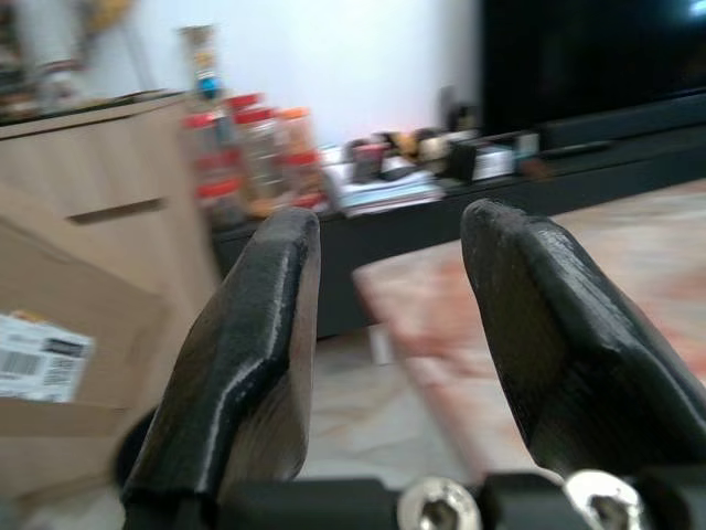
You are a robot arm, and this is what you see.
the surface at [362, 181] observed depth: 1115 millimeters
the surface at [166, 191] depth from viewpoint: 853 millimeters
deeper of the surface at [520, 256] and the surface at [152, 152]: the surface at [152, 152]
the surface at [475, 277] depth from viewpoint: 94 millimeters
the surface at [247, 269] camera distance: 68 millimeters
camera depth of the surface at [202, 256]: 974 millimeters
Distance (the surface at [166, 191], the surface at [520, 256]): 879 millimeters
